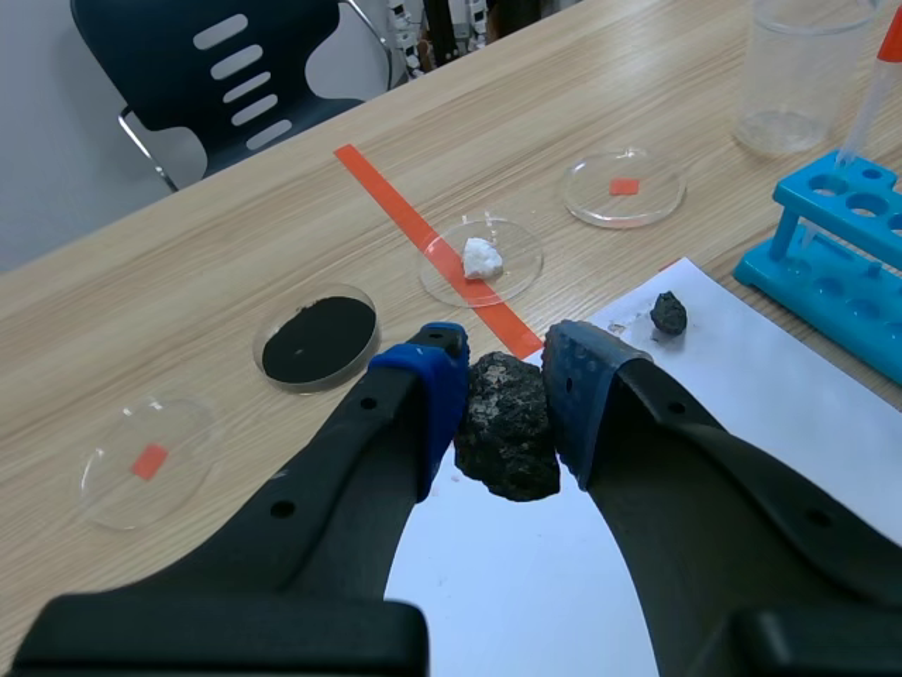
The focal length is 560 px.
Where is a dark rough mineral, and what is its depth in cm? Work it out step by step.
Location: (502, 440)
Edge pixels: (507, 356), (507, 498)
Size in the image = 498 - 356 = 142 px
True size ≈ 3.8 cm
Depth = focal length * true size / size in the image = 560 * 3.8 / 142 = 15.0 cm
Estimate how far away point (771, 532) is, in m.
0.072
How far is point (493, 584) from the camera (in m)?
0.265
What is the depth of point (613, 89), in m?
0.515
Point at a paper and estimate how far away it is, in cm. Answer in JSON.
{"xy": [522, 586], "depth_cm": 26.2}
